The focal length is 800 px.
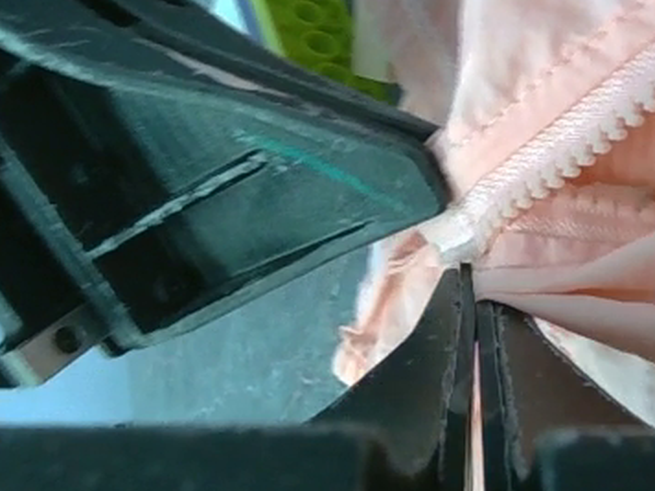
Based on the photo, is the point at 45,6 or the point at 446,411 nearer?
the point at 446,411

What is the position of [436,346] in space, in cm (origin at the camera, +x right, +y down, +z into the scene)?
(1.4, 1.3, 10.3)

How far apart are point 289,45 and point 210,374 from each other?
284 millimetres

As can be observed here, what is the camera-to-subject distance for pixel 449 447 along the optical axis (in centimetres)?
6.8

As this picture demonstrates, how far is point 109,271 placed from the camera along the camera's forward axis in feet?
0.581

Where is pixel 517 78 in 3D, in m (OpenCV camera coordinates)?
(0.032, -0.028, 0.128)

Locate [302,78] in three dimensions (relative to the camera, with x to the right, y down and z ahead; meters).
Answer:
(-0.004, -0.032, 0.156)

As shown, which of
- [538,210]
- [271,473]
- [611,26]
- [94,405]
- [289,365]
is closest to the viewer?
[271,473]

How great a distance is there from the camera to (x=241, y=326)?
445mm

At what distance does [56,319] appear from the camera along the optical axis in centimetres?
18.5

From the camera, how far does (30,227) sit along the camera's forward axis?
0.184 m

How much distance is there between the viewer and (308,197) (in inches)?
6.06

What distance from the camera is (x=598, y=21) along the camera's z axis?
4.65 inches

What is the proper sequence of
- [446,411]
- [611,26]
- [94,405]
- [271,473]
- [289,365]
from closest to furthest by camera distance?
[271,473] < [446,411] < [611,26] < [289,365] < [94,405]

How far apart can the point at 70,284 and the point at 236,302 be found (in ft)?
0.127

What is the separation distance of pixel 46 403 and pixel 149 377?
7.47 inches

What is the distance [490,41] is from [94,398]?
2.502 feet

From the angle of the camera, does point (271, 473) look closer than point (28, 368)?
Yes

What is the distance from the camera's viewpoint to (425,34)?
0.697ft

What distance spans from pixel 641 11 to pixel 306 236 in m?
0.077

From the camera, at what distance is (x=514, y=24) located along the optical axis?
12.9 centimetres

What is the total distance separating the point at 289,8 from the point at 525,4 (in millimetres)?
166
